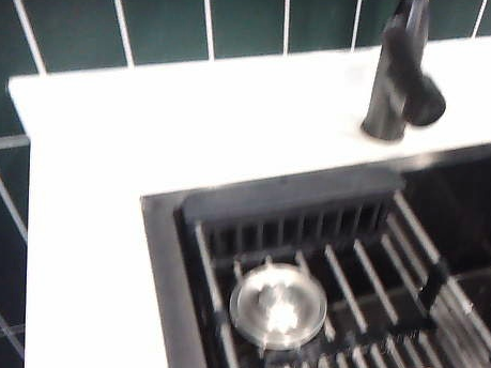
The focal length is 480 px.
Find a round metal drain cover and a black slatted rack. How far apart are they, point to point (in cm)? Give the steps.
Round metal drain cover: pixel (276, 306), depth ≈ 42.9 cm
Black slatted rack: pixel (365, 338), depth ≈ 43.1 cm
Difference across the image ≈ 8.4 cm
Depth difference = 43.1 - 42.9 = 0.2 cm
Straight-line distance = √(difference across the image² + depth difference²) = √(8.4² + 0.2²) = 8.4 cm
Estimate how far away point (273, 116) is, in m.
0.533
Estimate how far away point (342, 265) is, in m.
0.510
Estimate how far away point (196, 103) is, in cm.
50.9
